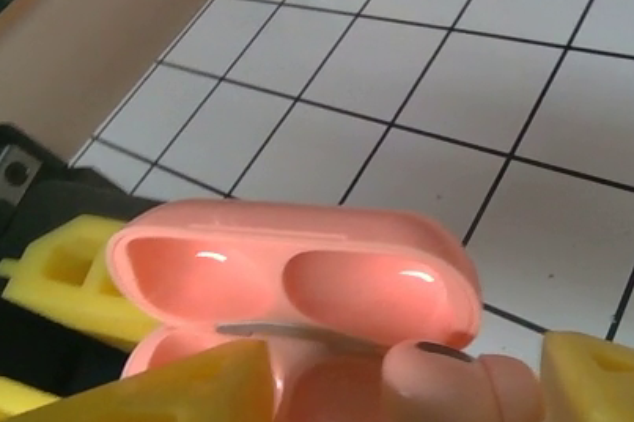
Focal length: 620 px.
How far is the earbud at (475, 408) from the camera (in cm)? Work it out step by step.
Real span ≈ 2.0 cm
Endpoints: (383, 408), (543, 408)
Span in the image = 543 - 383 = 160 px
Depth = focal length · real span / span in the image = 620 · 2.0 / 160 = 7.8 cm
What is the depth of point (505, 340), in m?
0.343
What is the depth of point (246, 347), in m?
0.085
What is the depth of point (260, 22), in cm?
61.6
